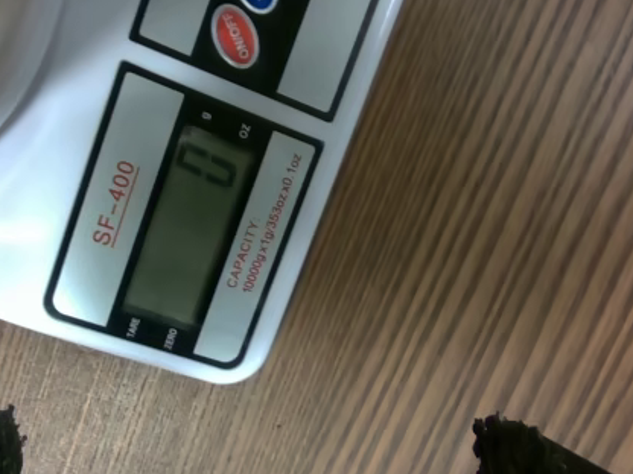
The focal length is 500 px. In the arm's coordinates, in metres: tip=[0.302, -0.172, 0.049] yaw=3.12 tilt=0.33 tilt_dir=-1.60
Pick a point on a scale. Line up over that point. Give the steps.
Scale: at (116, 233)
Where the gripper would land: (258, 366)
Error right in the image ≈ -0.037 m
Error up in the image ≈ 0.037 m
Image right, in the arm's axes = (cos(yaw), sin(yaw)) = (cos(3.12), sin(3.12)) = (-1.000, 0.022)
Image up, in the arm's axes = (-sin(yaw), cos(yaw)) = (-0.022, -1.000)
Move = error right × image right + error up × image up = -0.037 × (-1.000, 0.022) + 0.037 × (-0.022, -1.000) = (0.036, -0.038) m
Goal = tip + move = (0.302, -0.172) + (0.036, -0.038) = (0.338, -0.210) m
Distance to move = √(0.036² + (-0.038)²) = 0.052 m
Lined up before the move (within 0.02 m)? 0.052 ≥ 0.02, so no
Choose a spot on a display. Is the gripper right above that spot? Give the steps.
Display: at (187, 245)
Where the gripper would land: (258, 366)
Error right in the image ≈ -0.019 m
Error up in the image ≈ 0.035 m
Image right, in the arm's axes = (cos(yaw), sin(yaw)) = (cos(3.12), sin(3.12)) = (-1.000, 0.022)
Image up, in the arm's axes = (-sin(yaw), cos(yaw)) = (-0.022, -1.000)
Move = error right × image right + error up × image up = -0.019 × (-1.000, 0.022) + 0.035 × (-0.022, -1.000) = (0.018, -0.035) m
Goal = tip + move = (0.302, -0.172) + (0.018, -0.035) = (0.320, -0.207) m
Distance to move = √(0.018² + (-0.035)²) = 0.039 m
Lined up (within 0.02 m)? 0.039 ≥ 0.02, so no
